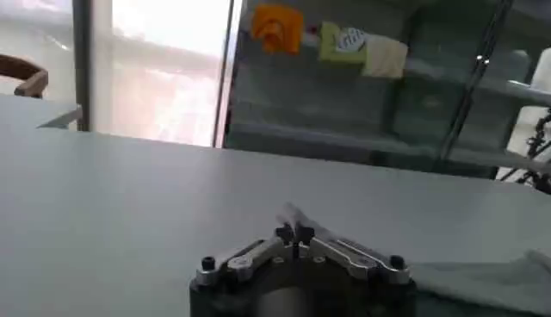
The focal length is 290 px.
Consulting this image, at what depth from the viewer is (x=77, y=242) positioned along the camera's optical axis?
25.4cm

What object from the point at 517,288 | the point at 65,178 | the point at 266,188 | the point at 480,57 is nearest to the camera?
the point at 517,288

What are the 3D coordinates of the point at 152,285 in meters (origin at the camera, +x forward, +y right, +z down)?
(0.226, -0.099, 0.099)

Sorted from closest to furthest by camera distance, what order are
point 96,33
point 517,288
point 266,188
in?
point 517,288 → point 266,188 → point 96,33

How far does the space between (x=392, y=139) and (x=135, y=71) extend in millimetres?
1378

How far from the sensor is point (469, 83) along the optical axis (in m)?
1.14

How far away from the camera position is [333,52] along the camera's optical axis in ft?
3.51

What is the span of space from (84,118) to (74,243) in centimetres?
157.3

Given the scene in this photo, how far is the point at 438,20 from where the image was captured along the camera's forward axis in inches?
52.79

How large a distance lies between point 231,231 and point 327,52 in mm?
926

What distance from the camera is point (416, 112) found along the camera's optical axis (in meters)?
1.42

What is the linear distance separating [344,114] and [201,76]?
81.9 cm

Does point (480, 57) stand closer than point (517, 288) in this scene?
No

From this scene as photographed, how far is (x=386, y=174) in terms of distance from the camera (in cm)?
63.6

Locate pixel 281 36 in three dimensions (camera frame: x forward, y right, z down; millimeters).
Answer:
(1005, 20, -445)

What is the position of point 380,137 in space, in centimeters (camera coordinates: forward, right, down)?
(136.1, 49.8, -11.8)

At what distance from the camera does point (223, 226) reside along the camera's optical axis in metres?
0.32

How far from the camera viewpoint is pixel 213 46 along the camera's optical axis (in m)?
1.49

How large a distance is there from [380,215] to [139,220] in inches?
13.01

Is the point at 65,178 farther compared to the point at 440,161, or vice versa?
the point at 440,161

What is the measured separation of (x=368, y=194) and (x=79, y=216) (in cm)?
42.3

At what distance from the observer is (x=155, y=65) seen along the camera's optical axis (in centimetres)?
149.4

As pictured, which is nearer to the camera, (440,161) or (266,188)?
(266,188)
